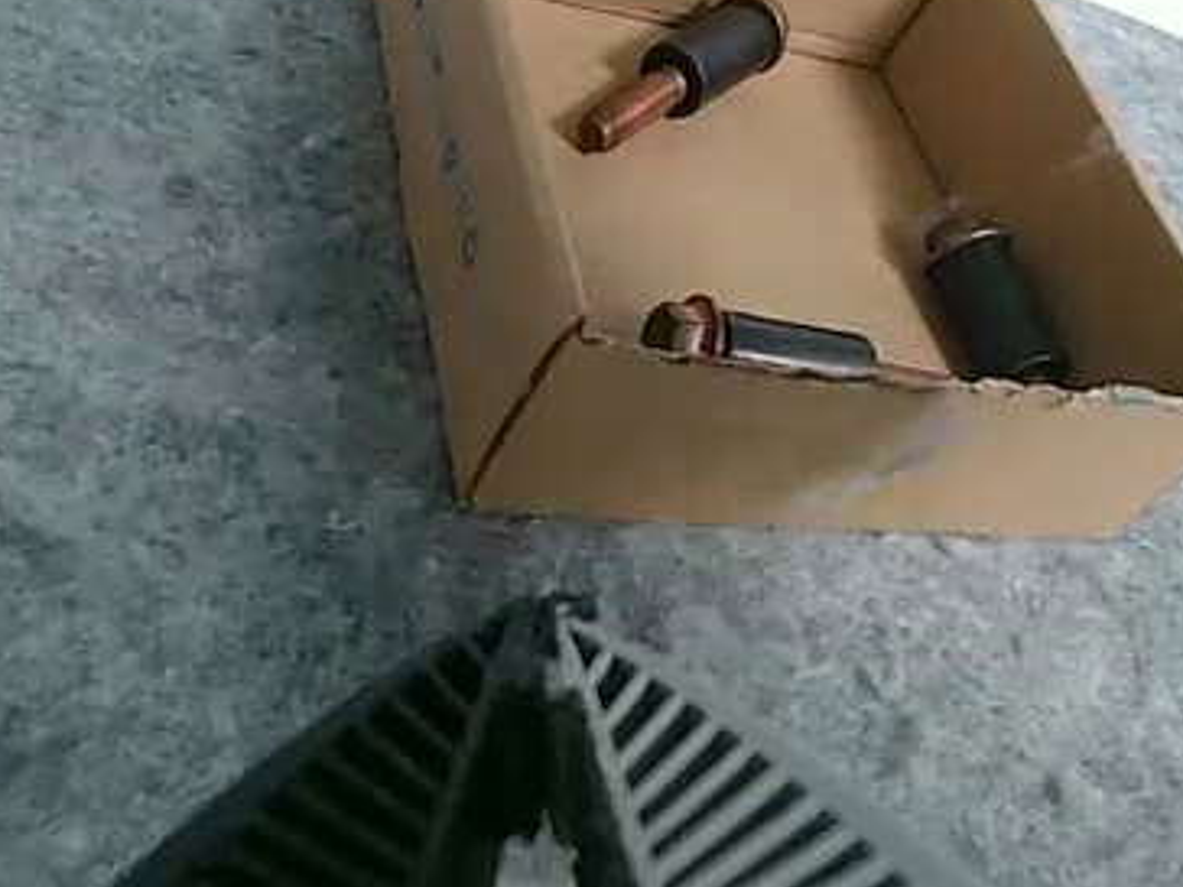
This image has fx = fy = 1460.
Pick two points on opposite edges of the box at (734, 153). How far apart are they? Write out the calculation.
Actual size: about 15.8 cm
Edge pixels: (394, 140), (1138, 170)
Size in the image = sqrt((1138 - 394)^2 + (170 - 140)^2) = 745 px
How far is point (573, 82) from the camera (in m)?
0.33
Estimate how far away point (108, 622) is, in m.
0.21
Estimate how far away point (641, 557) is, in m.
0.26
